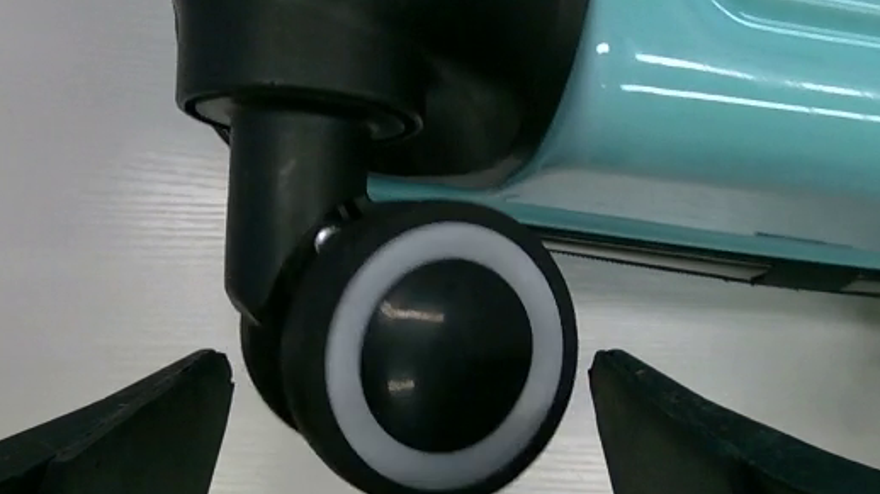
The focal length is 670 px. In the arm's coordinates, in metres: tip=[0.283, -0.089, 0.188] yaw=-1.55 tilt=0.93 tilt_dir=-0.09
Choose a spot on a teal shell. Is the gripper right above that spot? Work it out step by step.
Teal shell: pixel (772, 24)
Spot straight below the gripper: (410, 360)
Offset right in the picture ≈ 0.071 m
Offset up in the picture ≈ 0.069 m
Picture right, in the arm's axes = (cos(yaw), sin(yaw)) = (cos(-1.55), sin(-1.55)) = (0.021, -1.000)
Picture up, in the arm's axes = (-sin(yaw), cos(yaw)) = (1.000, 0.021)
Move = offset right * picture right + offset up * picture up = 0.071 * (0.021, -1.000) + 0.069 * (1.000, 0.021) = (0.070, -0.070) m
Goal = tip + move = (0.283, -0.089) + (0.070, -0.070) = (0.353, -0.159) m
Length of the move = sqrt(0.070^2 + (-0.070)^2) = 0.099 m
Lined up (within 0.02 m)? 0.099 >= 0.02, so no
